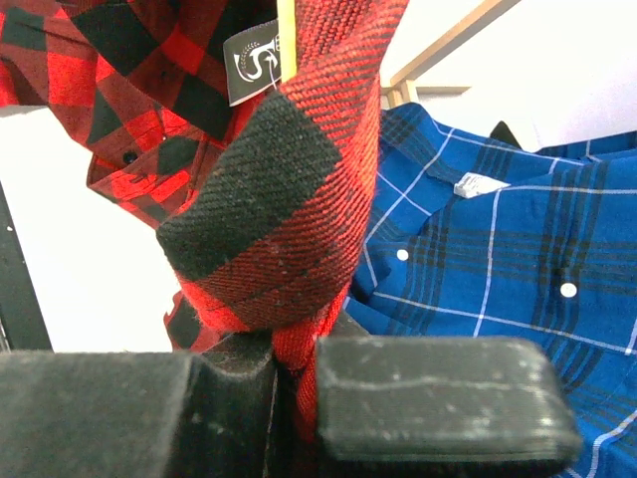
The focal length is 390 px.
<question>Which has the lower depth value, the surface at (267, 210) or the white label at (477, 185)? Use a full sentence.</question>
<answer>Of the white label at (477, 185) and the surface at (267, 210), the one nearer the lens is the surface at (267, 210).</answer>
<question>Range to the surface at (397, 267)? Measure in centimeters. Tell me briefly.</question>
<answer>The surface at (397, 267) is at a depth of 38.9 centimeters.</answer>
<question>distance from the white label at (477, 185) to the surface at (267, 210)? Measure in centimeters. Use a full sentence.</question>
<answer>In the real scene, the white label at (477, 185) and the surface at (267, 210) are separated by 42.2 centimeters, point to point.</answer>
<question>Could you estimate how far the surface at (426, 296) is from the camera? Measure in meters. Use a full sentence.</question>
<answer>In this image, the depth of the surface at (426, 296) is roughly 0.387 meters.</answer>
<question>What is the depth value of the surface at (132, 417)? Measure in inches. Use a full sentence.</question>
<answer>The estimated depth of the surface at (132, 417) from the camera is 1.2 inches.</answer>
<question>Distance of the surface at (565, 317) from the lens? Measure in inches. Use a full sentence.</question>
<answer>The estimated depth of the surface at (565, 317) from the camera is 13.0 inches.</answer>
